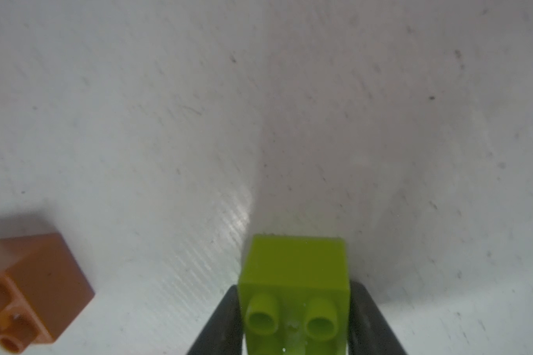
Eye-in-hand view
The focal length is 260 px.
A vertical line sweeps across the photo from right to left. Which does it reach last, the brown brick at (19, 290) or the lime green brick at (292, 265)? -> the brown brick
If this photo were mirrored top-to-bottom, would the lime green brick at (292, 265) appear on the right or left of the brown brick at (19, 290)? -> right
